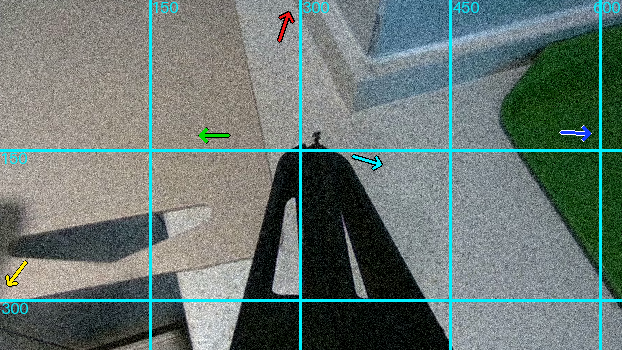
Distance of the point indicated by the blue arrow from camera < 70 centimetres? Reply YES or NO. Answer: YES
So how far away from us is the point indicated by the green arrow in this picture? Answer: roughly 36.6 centimetres
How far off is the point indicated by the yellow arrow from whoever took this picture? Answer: roughly 29.4 centimetres
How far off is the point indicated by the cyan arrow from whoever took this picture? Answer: roughly 36.8 centimetres
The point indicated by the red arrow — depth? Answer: roughly 43.7 centimetres
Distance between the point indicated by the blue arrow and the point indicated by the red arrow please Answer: roughly 28.8 centimetres
